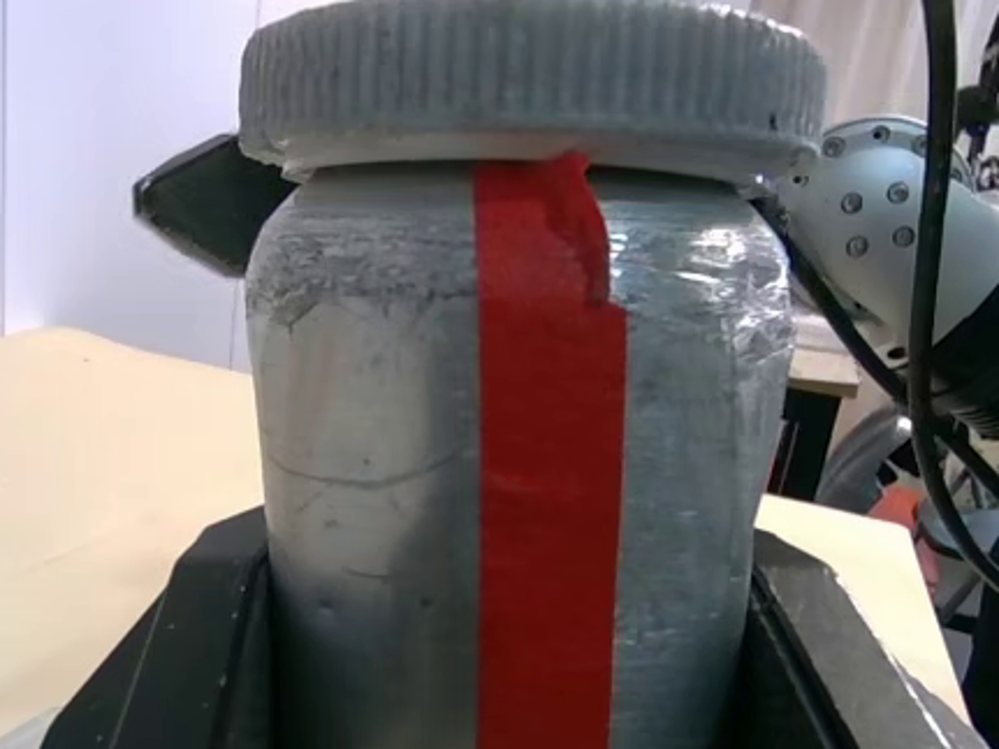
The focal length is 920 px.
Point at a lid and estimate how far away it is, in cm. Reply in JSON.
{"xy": [531, 75], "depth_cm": 6.1}
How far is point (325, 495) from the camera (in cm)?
6.9
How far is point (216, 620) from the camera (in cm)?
7.1
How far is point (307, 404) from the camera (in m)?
0.068
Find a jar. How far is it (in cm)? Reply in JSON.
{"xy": [372, 564], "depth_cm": 6.7}
